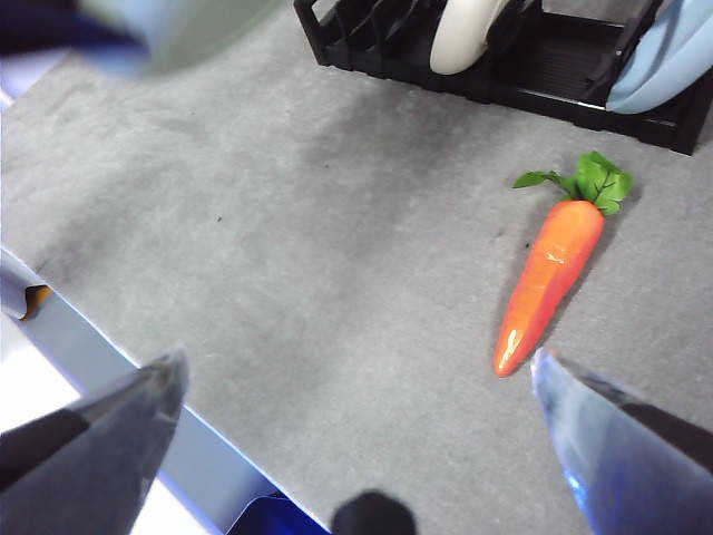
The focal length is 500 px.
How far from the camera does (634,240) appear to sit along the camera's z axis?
38.0 centimetres

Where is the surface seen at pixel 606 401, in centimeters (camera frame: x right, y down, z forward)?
(4.9, 2.8, 10.2)

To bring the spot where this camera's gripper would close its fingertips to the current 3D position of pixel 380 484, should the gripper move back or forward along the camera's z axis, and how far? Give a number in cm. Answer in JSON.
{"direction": "forward", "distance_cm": 21.1}

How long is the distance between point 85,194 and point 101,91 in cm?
19.7

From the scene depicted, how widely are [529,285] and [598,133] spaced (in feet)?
0.570

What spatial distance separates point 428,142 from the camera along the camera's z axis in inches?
19.19

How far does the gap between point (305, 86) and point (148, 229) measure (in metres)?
0.239

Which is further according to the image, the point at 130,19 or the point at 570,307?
the point at 570,307

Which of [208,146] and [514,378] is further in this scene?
[208,146]

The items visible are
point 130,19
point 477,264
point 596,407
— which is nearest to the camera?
point 596,407

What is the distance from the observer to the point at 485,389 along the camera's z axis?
0.356 metres

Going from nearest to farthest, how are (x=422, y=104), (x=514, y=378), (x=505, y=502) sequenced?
(x=505, y=502)
(x=514, y=378)
(x=422, y=104)

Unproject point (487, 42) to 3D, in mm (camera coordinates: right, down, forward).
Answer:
(108, -198, 447)

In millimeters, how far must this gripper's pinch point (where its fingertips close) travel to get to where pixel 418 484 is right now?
239

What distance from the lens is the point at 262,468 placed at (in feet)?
1.221

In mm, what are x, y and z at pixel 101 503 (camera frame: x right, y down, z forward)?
(-49, 44, 93)

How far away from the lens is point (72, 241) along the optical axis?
56.1 cm

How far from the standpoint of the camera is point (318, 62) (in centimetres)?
60.0

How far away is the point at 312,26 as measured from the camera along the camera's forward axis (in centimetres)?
55.3

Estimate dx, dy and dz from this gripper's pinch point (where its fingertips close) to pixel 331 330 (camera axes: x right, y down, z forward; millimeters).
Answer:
(-28, 28, 281)

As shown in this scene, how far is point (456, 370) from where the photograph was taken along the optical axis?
0.369m

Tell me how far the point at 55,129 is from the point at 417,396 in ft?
2.079

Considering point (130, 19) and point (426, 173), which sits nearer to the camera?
point (130, 19)

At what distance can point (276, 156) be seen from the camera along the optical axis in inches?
21.23

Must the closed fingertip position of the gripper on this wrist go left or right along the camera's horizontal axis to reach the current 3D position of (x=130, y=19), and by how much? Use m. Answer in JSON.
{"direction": "left", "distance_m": 0.110}

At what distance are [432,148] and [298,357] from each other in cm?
23.3

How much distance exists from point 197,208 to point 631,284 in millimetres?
412
